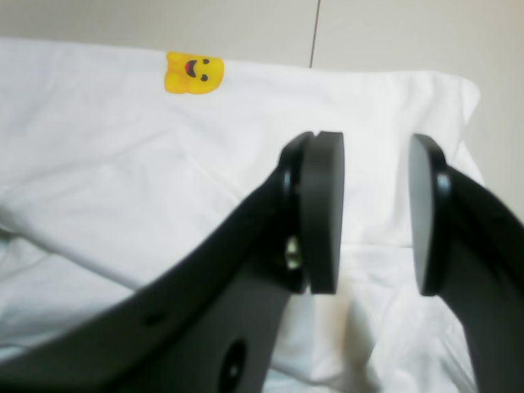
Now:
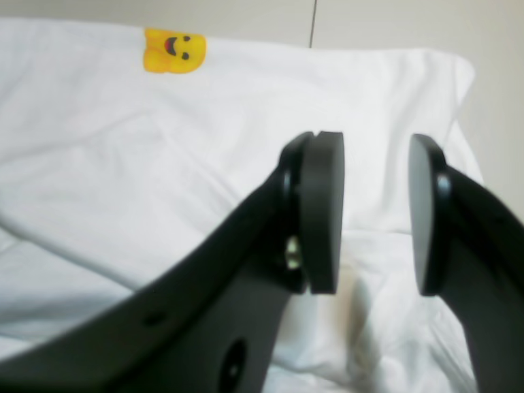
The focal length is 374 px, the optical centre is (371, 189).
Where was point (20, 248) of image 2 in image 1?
[49, 262]
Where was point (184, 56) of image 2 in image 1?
[203, 77]
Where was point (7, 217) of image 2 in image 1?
[38, 231]
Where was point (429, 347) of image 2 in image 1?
[441, 360]
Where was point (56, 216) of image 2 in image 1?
[83, 231]
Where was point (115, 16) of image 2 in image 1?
[137, 40]
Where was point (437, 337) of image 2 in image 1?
[448, 350]
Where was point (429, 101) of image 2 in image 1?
[437, 121]
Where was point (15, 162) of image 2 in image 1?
[45, 179]
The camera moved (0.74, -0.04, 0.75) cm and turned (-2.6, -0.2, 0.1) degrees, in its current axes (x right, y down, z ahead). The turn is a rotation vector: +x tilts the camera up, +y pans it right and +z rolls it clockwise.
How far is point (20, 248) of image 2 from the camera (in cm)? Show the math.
Match in image 1: (49, 262)
Lens distortion: too large to triangulate
Estimated depth ≈ 15.1 cm
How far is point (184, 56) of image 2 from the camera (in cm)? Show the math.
Match in image 1: (203, 77)
Lens distortion: small
Corrected for the turn = (203, 77) rotated by (2.6, 0.2, -0.1) degrees = (202, 59)
Shift in x = 202 − 184 = 18 px
Pixels from centre = 202 − 371 = -169 px
Depth = (focal length × move right − pixels from centre × move ahead) / shift = (374 × 0.74 − (-169) × 0.75) / 18 = (276.76 − (-126.75)) / 18 = 403.51 / 18 = 22.4 cm
